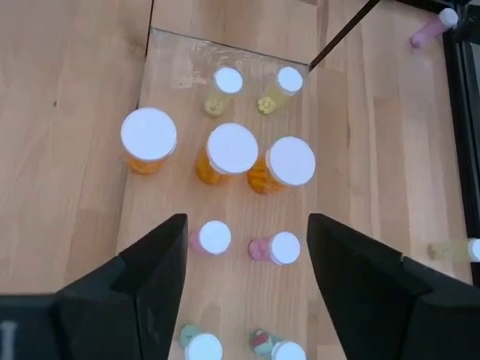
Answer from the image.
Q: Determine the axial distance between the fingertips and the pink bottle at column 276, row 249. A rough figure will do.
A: 138 millimetres
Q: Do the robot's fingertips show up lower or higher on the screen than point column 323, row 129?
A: lower
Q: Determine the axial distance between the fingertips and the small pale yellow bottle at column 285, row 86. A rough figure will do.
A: 232 millimetres
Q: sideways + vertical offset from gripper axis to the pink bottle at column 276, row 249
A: right 43 millimetres, down 94 millimetres
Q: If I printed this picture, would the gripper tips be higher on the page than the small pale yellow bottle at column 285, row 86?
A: no
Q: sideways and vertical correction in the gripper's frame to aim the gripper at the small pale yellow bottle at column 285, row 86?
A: right 61 millimetres, up 29 millimetres
